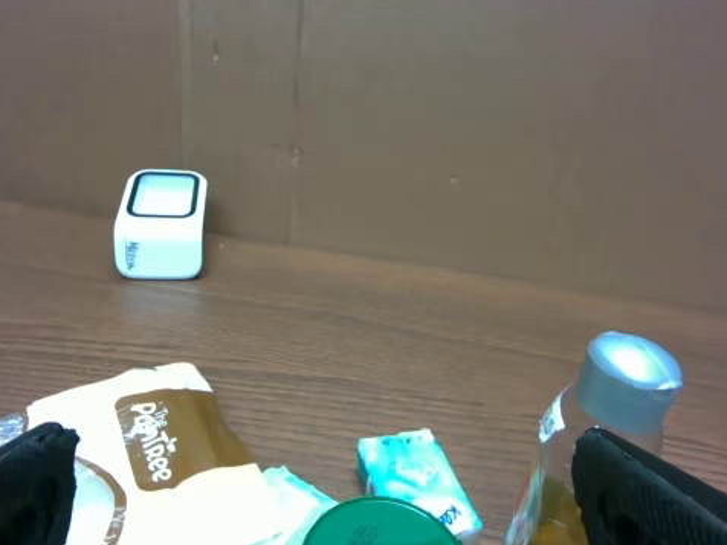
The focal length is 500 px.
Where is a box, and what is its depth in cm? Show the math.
Location: (162, 226)
Edge pixels: (115, 222), (204, 226)
Span in pixels = √((204 - 115)² + (226 - 222)²) = 89 px
Physical span ≈ 8.9 cm
Depth = focal length × physical span / span in pixels = 500 × 8.9 / 89 = 50.0 cm
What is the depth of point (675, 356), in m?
0.483
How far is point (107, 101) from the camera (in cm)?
62.4
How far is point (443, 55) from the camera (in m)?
0.528
